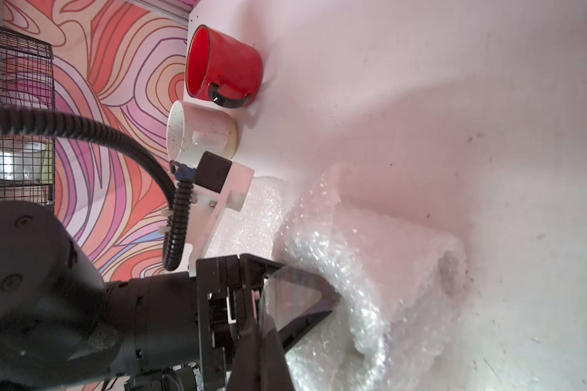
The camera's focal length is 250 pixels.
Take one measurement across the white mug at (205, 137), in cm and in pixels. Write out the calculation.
True size ≈ 12.2 cm
Opposite edges: (167, 129), (237, 145)
Apparent size = √((237 - 167)² + (145 - 129)²) = 72 px
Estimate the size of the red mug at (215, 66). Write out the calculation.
True size ≈ 11.8 cm
Opposite edges: (187, 57), (260, 82)
Apparent size = √((260 - 187)² + (82 - 57)²) = 77 px
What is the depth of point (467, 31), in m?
0.17
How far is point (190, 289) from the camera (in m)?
0.18
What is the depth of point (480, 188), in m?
0.17
